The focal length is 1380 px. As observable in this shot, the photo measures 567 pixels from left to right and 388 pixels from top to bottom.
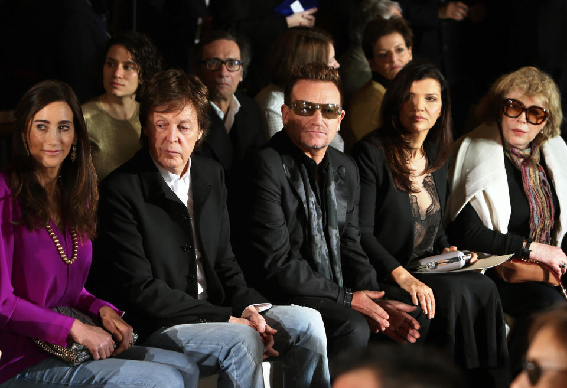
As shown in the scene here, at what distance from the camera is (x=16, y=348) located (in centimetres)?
423

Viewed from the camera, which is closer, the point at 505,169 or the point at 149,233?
the point at 149,233

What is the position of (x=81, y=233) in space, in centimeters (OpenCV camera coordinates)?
(-68, 13, 461)

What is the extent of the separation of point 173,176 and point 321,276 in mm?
847

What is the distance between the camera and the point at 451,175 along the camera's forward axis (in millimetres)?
7414

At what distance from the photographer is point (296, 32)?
783cm

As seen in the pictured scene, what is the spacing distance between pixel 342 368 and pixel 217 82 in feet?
17.2

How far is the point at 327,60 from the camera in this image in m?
7.87

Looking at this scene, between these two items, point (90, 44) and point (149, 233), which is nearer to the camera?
point (149, 233)

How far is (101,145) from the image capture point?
6.46m

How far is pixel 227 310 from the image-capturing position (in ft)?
16.7

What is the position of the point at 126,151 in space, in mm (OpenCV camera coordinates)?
(-745, -202, 6539)

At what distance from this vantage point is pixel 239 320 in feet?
16.9

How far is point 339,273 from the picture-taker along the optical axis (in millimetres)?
5961

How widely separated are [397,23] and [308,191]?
120 inches

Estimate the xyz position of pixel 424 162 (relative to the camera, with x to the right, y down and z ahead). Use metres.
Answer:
(0.71, -0.16, 6.88)

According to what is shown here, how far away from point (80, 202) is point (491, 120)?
11.2 ft

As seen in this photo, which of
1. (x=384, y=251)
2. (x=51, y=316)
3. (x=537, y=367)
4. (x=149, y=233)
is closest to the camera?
(x=537, y=367)

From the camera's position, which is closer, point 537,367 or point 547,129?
point 537,367

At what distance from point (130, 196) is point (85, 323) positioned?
696 mm

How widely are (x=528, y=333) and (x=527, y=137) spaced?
4.74 meters

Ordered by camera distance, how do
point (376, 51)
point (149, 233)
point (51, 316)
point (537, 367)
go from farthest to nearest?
1. point (376, 51)
2. point (149, 233)
3. point (51, 316)
4. point (537, 367)

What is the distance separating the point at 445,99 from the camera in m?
6.92
